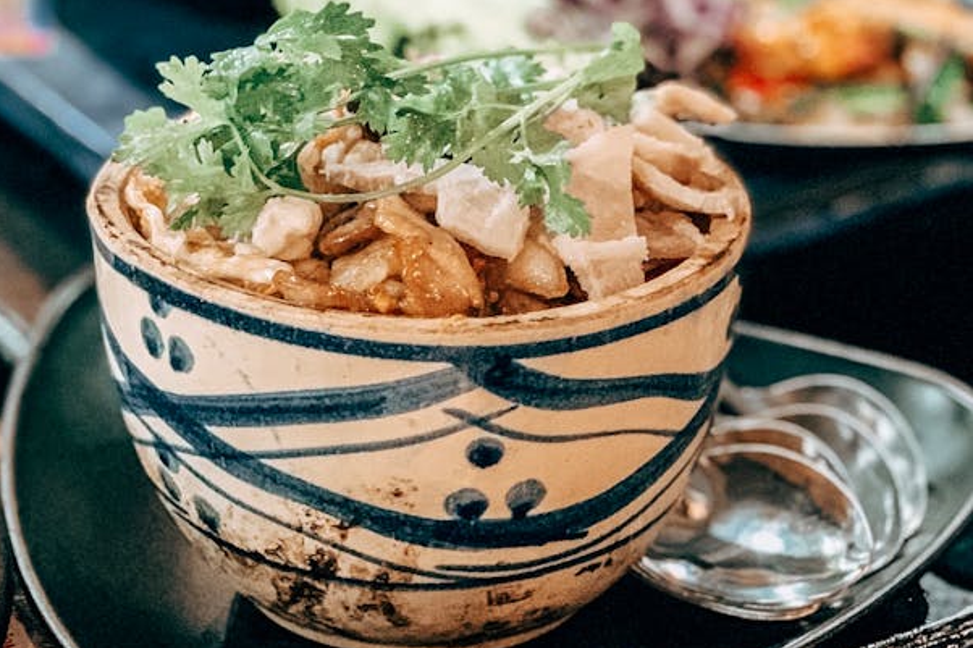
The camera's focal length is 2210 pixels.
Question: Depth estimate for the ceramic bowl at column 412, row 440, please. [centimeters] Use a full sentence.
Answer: The ceramic bowl at column 412, row 440 lies at roughly 43.1 centimeters from the camera.

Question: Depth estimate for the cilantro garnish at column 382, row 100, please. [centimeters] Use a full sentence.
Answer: The cilantro garnish at column 382, row 100 lies at roughly 45.3 centimeters from the camera.

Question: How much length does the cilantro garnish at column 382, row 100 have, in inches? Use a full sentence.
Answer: The true length of the cilantro garnish at column 382, row 100, not its pixel size, is 4.1 inches.

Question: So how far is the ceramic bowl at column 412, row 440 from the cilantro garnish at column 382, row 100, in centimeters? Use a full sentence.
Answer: The cilantro garnish at column 382, row 100 lies at a distance from the ceramic bowl at column 412, row 440 of about 7.0 centimeters.

